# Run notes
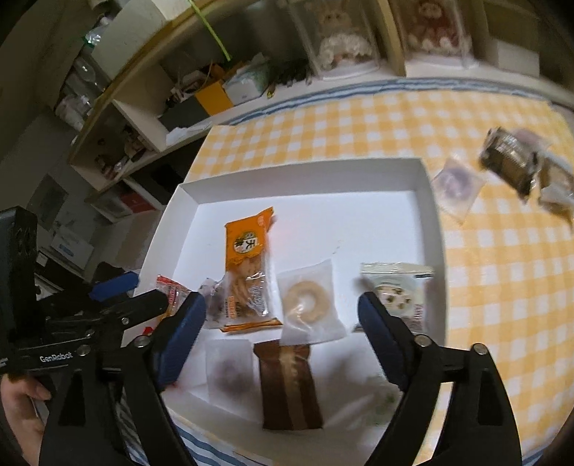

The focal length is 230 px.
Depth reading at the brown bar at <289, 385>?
Somewhere near 16.1 centimeters.

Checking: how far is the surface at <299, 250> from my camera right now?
Its depth is about 23.4 centimeters.

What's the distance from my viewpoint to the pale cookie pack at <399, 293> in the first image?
About 15.1 centimeters.

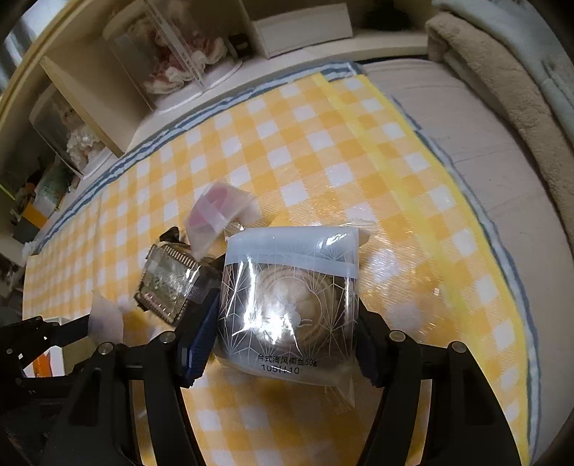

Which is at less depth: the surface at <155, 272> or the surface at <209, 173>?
I'd say the surface at <155, 272>.

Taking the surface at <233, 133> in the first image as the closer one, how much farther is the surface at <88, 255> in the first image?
Just about 74.1 centimeters.

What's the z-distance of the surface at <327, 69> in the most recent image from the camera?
Its depth is about 22.4 centimeters.

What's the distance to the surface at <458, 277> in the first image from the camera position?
16.4 centimeters from the camera.

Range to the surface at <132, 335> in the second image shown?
Around 16.2 centimeters.

